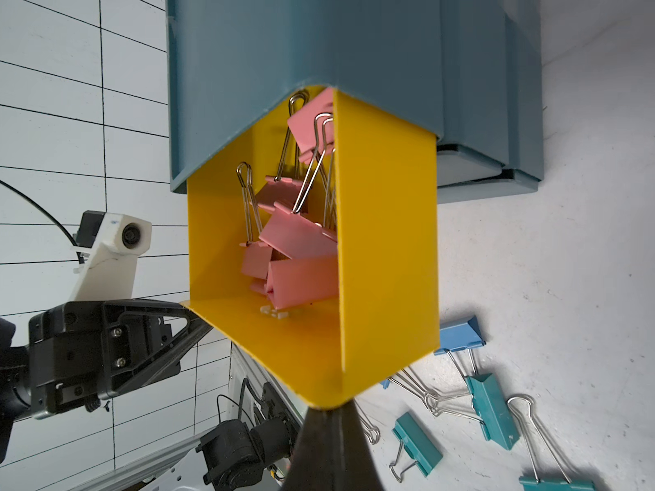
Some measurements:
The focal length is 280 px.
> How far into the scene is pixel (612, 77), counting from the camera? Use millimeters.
181
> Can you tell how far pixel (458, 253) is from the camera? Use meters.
0.264
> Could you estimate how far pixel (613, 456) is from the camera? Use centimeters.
18.3
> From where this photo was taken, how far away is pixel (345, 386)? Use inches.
3.2
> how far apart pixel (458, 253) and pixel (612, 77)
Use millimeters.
154
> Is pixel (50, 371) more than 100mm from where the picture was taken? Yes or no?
Yes.
